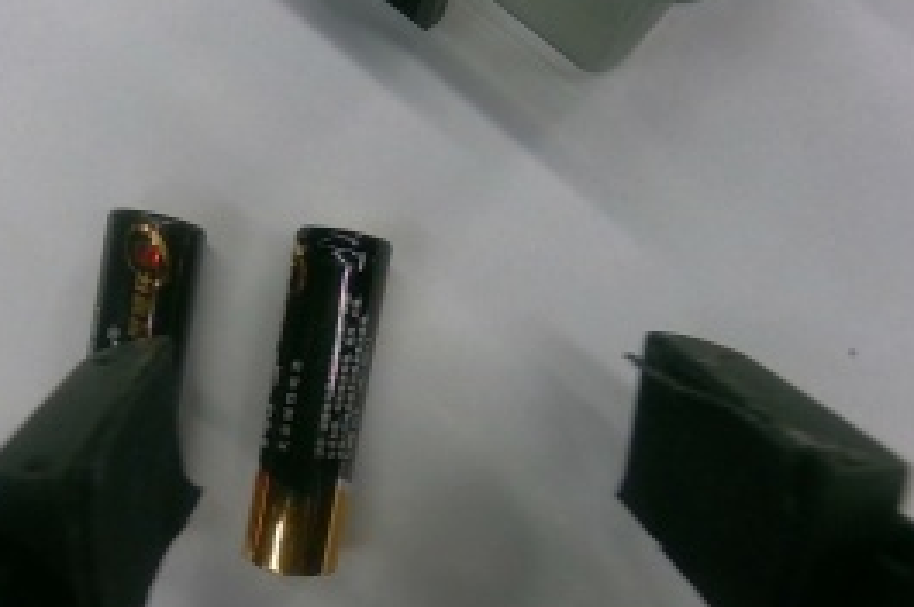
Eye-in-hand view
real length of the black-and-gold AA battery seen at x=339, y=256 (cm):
4.9
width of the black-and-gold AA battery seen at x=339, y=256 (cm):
1.3
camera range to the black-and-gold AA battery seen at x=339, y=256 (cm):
10.1
